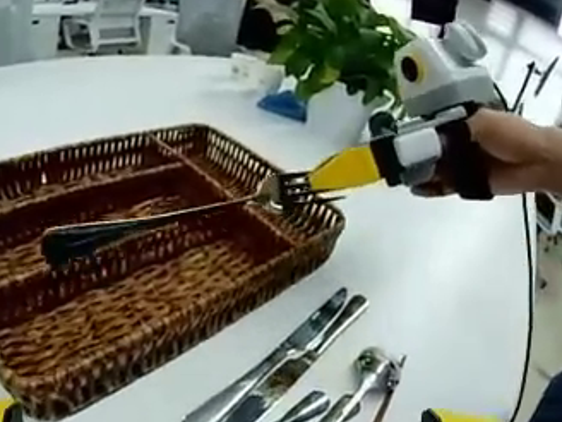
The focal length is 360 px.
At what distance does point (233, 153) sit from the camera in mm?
469

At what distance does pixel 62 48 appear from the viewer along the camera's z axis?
213.8 centimetres

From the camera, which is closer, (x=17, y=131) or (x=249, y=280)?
(x=249, y=280)

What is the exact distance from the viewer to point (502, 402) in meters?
0.299

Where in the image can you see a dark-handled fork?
(155, 220)

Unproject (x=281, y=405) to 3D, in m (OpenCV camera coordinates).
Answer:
(0.005, 0.141, 0.237)

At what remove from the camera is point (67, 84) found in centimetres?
65.0

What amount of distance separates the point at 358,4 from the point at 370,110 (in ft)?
0.813

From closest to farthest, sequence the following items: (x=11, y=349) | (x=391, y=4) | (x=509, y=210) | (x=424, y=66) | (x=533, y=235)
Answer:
(x=11, y=349)
(x=424, y=66)
(x=533, y=235)
(x=509, y=210)
(x=391, y=4)

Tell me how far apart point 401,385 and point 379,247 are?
20.8 cm

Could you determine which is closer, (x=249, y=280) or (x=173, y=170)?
(x=249, y=280)

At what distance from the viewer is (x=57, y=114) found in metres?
0.516

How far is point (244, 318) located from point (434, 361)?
0.659 feet

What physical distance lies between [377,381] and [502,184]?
0.197 m

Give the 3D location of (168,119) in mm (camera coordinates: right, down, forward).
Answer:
(-195, -165, 607)

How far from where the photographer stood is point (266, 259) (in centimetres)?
34.4

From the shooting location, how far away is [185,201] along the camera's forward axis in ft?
1.295

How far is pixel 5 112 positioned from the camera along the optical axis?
0.474 m

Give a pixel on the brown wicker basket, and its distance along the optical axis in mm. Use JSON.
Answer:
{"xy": [26, 383], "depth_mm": 136}

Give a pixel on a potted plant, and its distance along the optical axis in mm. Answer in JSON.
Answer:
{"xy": [346, 45], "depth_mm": 611}
